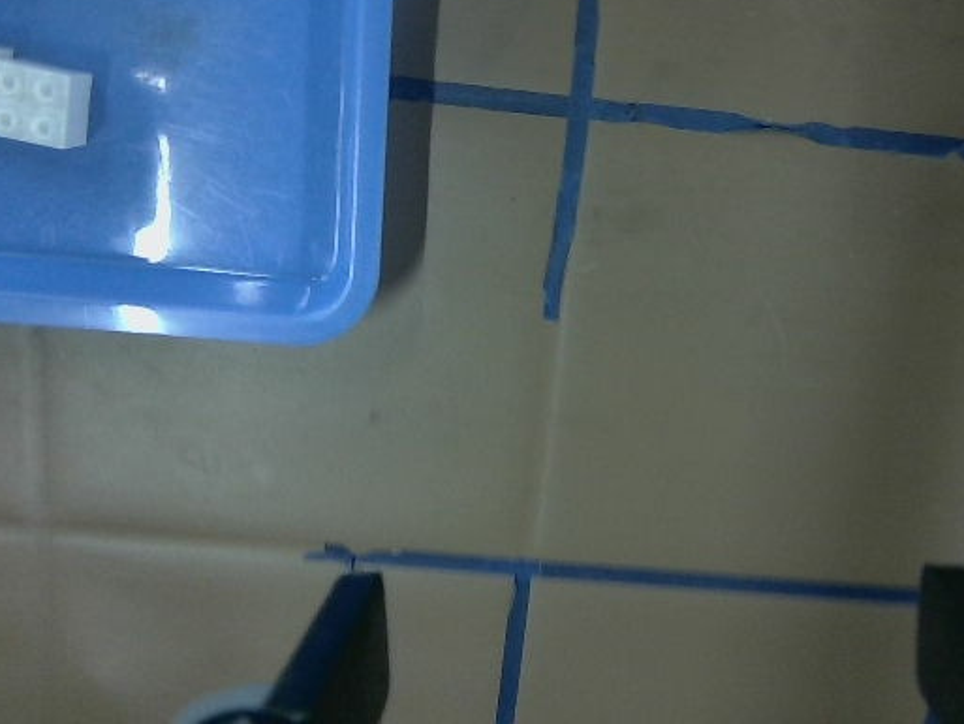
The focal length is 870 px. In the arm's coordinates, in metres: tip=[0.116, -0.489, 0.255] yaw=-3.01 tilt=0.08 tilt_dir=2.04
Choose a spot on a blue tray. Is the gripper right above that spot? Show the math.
Blue tray: at (363, 102)
Spot straight below the gripper: (593, 291)
Offset right in the picture ≈ -0.096 m
Offset up in the picture ≈ 0.091 m
Picture right, in the arm's axes = (cos(yaw), sin(yaw)) = (cos(-3.01), sin(-3.01)) = (-0.991, -0.131)
Picture up, in the arm's axes = (-sin(yaw), cos(yaw)) = (0.131, -0.991)
Move = offset right × picture right + offset up × picture up = -0.096 × (-0.991, -0.131) + 0.091 × (0.131, -0.991) = (0.107, -0.078) m
Goal = tip + move = (0.116, -0.489) + (0.107, -0.078) = (0.223, -0.567) m
Length of the move = √(0.107² + (-0.078)²) = 0.132 m
Lined up (within 0.02 m)? 0.132 ≥ 0.02, so no
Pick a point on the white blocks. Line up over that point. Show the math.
White blocks: at (34, 98)
Spot straight below the gripper: (593, 291)
Offset right in the picture ≈ -0.237 m
Offset up in the picture ≈ 0.098 m
Picture right, in the arm's axes = (cos(yaw), sin(yaw)) = (cos(-3.01), sin(-3.01)) = (-0.991, -0.131)
Picture up, in the arm's axes = (-sin(yaw), cos(yaw)) = (0.131, -0.991)
Move = offset right × picture right + offset up × picture up = -0.237 × (-0.991, -0.131) + 0.098 × (0.131, -0.991) = (0.248, -0.066) m
Goal = tip + move = (0.116, -0.489) + (0.248, -0.066) = (0.364, -0.555) m
Length of the move = √(0.248² + (-0.066)²) = 0.257 m
Already lined up (within 0.02 m)? 0.257 ≥ 0.02, so no
